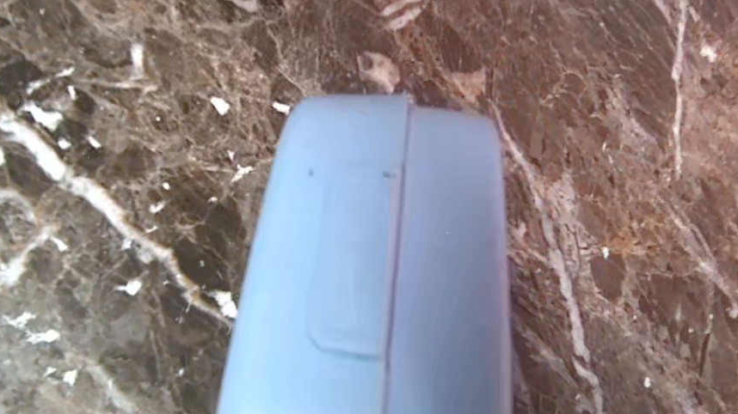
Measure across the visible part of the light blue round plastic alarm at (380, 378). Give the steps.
Physical span ≈ 3.9 cm
Edge pixels: (223, 373), (510, 383)
Span in the image = √((510 − 223)² + (383 − 373)²) = 287 px
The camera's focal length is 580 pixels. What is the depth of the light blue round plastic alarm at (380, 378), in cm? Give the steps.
Distance from the camera = focal length × physical span / span in the image = 580 × 3.9 / 287 = 7.9 cm
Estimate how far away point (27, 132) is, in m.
0.17
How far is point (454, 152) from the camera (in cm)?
9.6
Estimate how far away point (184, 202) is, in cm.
17.8
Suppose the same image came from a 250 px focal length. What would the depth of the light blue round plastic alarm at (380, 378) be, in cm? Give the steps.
Distance from the camera = focal length × physical span / span in the image = 250 × 3.9 / 287 = 3.4 cm
